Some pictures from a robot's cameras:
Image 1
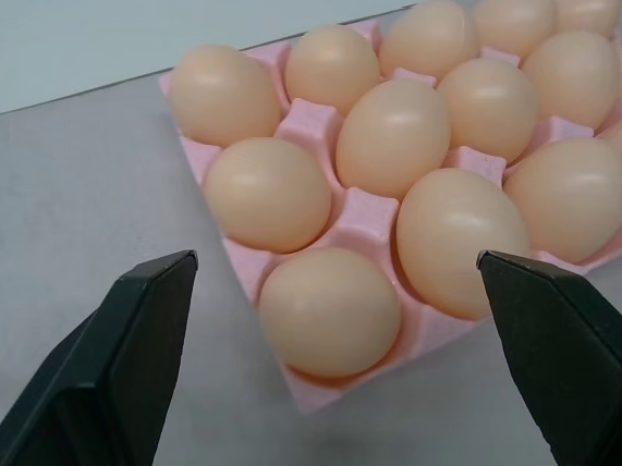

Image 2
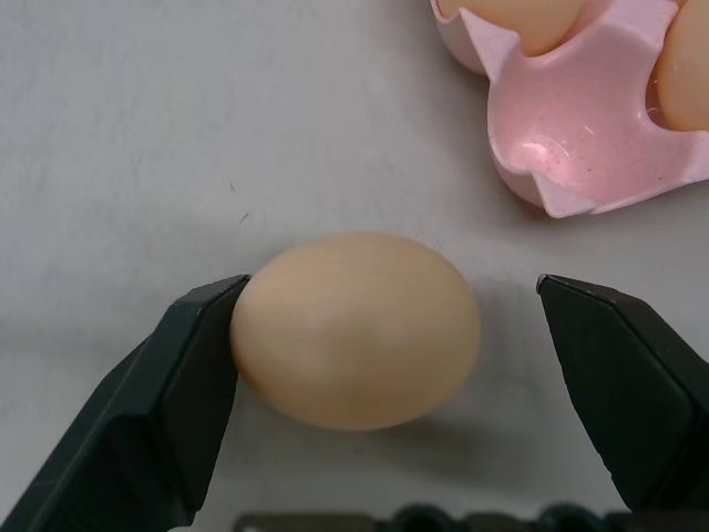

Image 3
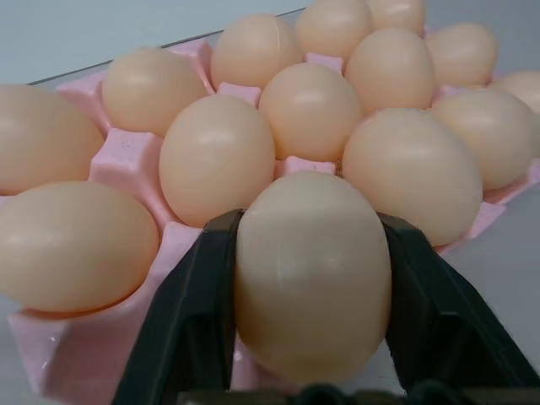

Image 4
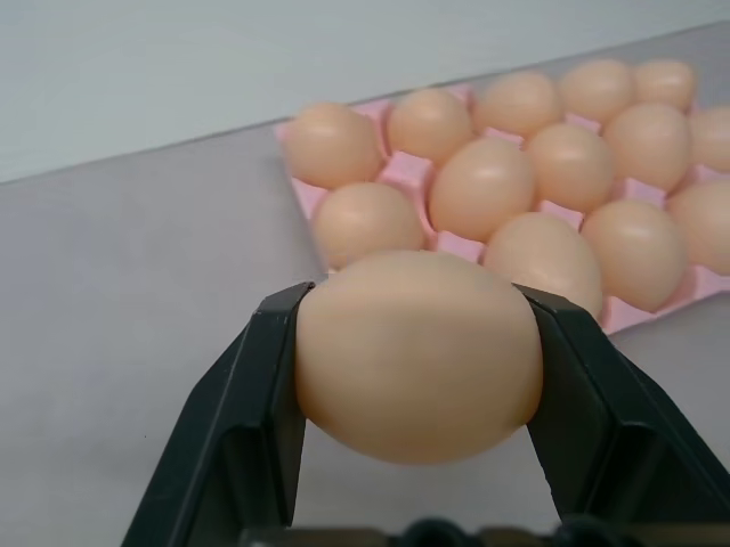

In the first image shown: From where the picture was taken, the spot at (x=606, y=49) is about 18.0 centimeters away.
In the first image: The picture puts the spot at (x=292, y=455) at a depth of 12.9 centimeters.
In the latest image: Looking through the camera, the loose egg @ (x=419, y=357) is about 7.2 centimeters away.
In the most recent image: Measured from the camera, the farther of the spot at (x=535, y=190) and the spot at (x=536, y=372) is the spot at (x=535, y=190).
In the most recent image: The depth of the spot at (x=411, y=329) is 7.3 centimeters.
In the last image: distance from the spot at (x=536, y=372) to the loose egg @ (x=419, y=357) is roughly 2.2 centimeters
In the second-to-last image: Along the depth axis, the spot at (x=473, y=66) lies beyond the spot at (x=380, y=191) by 5.9 centimeters.
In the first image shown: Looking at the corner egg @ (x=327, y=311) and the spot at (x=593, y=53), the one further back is the spot at (x=593, y=53).
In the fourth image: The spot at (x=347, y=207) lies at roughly 17.1 centimeters from the camera.
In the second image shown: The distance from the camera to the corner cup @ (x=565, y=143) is 12.4 centimeters.
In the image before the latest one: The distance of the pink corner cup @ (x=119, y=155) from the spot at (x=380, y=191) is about 8.7 centimeters.
